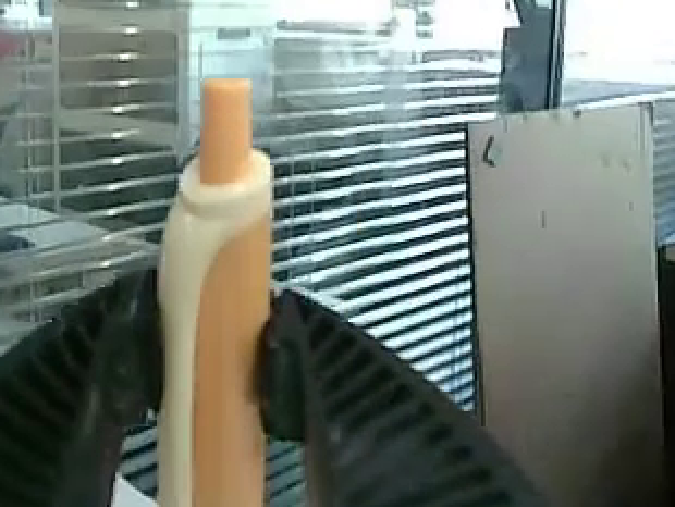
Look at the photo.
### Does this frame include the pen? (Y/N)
Y.

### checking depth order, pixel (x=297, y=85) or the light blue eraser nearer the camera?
Not found.

